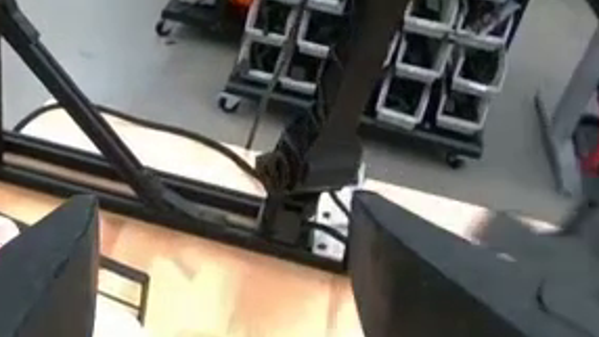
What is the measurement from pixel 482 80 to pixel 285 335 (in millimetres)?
1923

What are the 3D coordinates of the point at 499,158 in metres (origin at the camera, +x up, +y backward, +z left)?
(0.046, -2.659, -0.699)

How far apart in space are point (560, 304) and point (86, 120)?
685mm

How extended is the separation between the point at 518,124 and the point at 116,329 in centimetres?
264.9

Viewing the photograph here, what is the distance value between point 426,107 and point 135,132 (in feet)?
5.819

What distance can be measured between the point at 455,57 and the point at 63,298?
2.453 meters

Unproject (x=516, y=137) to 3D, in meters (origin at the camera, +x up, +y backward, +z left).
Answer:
(0.129, -2.812, -0.801)

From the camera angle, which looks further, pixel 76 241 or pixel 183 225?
pixel 183 225

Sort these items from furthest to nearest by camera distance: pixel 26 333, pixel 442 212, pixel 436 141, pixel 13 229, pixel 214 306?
1. pixel 436 141
2. pixel 442 212
3. pixel 214 306
4. pixel 13 229
5. pixel 26 333

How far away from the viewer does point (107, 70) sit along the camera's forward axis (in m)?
2.538

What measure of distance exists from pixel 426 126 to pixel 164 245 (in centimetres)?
191.7

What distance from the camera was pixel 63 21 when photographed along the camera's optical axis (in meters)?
2.779

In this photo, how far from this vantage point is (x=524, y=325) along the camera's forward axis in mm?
72

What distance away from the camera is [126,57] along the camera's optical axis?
8.657 feet

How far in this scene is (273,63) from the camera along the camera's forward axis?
2.518m

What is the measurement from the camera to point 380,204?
105 millimetres

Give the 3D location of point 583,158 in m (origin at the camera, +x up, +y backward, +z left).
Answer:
(0.048, -2.703, -0.993)

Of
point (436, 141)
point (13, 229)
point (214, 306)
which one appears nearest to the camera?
point (13, 229)

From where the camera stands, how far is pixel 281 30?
2450 millimetres

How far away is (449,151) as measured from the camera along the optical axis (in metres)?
2.553

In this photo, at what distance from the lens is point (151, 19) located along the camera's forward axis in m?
2.935

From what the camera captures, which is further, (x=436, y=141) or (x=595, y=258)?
(x=436, y=141)

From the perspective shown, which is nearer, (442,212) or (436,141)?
(442,212)
